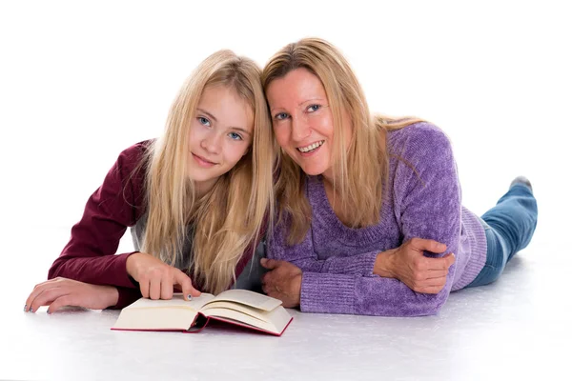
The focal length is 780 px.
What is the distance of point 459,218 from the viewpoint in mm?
2535

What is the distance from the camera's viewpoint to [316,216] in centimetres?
274

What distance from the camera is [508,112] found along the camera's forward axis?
498cm

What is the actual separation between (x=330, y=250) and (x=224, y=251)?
0.38m

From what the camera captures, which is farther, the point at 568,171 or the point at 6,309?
the point at 568,171

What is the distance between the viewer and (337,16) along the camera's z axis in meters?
4.65

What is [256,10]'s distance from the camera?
467 centimetres

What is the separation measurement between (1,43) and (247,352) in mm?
3407

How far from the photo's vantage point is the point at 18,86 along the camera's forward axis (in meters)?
4.81

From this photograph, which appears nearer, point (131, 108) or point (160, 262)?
point (160, 262)

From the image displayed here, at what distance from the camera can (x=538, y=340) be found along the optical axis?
7.61 ft

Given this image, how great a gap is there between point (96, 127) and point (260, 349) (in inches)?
118

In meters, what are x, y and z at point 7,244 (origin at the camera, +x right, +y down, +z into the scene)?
(-1.42, 0.27, 3.97)

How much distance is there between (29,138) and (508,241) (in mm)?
2989

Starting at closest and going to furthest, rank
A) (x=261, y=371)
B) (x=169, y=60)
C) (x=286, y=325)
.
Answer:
(x=261, y=371) → (x=286, y=325) → (x=169, y=60)

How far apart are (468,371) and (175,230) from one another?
1145 millimetres

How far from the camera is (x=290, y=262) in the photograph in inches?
108

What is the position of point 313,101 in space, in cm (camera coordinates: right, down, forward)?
(9, -29, 249)

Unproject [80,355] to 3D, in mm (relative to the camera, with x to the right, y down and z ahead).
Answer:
(-533, 429, 2023)

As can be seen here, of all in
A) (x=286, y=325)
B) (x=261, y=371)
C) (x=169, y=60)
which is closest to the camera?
(x=261, y=371)

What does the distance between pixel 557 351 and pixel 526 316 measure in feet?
1.36

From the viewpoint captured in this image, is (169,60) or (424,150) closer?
(424,150)

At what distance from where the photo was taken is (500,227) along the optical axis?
136 inches
